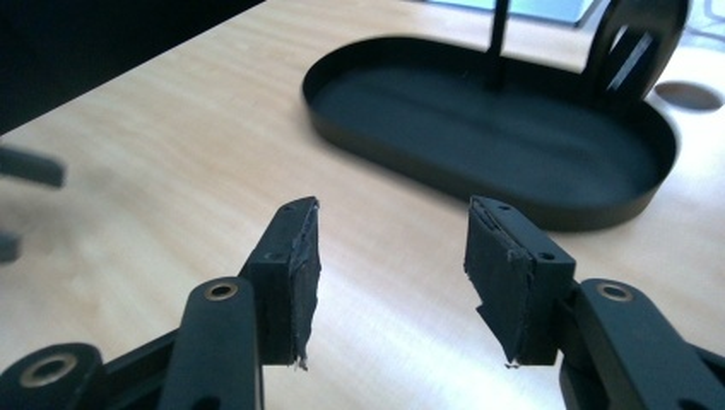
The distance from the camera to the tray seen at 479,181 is 23.9 cm.
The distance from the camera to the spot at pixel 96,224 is 29.0 cm.
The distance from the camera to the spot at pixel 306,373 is 19.9 cm.
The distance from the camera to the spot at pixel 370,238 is 25.4 cm.
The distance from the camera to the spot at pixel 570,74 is 30.6 cm.
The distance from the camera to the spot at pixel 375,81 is 38.1 cm.
